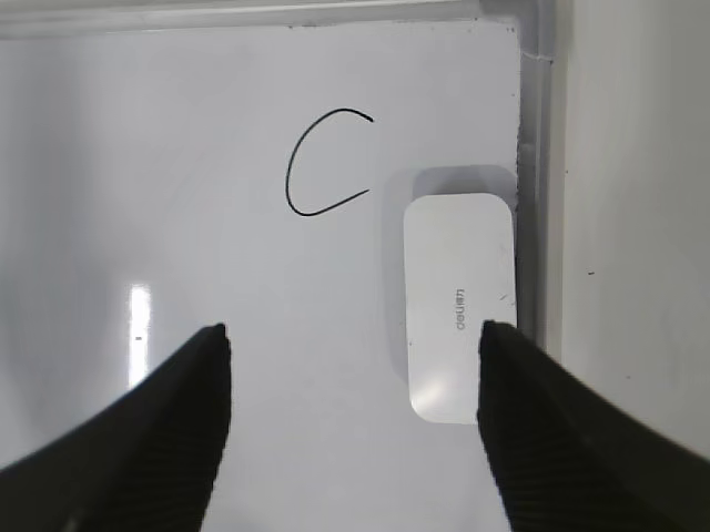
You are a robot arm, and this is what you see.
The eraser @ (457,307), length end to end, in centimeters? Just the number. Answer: 13.9
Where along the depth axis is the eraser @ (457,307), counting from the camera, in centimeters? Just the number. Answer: 32.9
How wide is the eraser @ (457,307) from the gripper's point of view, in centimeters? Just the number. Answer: 6.5
